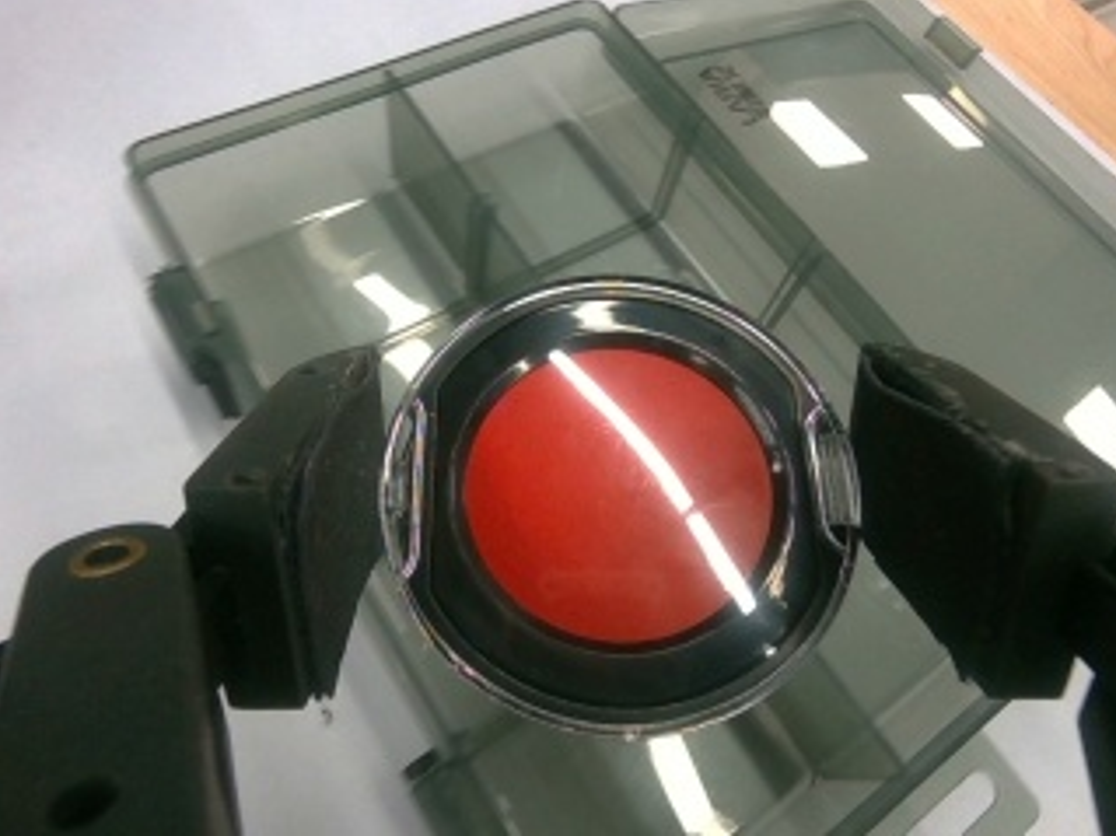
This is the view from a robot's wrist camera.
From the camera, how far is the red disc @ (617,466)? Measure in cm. Its depth is about 8.9 cm.
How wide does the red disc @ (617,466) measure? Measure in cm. Close to 3.6 cm.
